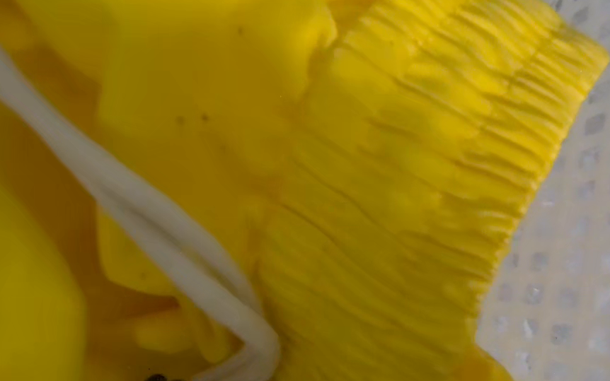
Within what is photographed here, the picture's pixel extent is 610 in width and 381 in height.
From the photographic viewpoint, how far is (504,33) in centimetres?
8.9

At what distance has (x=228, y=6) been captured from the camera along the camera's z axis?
0.309ft

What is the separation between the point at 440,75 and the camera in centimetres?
8.6

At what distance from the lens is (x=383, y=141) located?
85 mm

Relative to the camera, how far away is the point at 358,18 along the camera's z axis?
9.3cm

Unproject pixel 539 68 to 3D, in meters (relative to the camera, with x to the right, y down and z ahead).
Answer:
(0.045, -0.022, 0.086)

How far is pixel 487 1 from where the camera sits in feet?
0.305

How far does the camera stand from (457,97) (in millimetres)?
84

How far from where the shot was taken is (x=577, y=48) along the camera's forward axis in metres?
0.089

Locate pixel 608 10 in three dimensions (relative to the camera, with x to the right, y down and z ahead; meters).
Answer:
(0.094, -0.053, 0.136)

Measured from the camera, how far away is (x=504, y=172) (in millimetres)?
79

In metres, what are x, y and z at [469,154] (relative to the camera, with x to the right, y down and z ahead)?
(0.029, -0.006, 0.081)
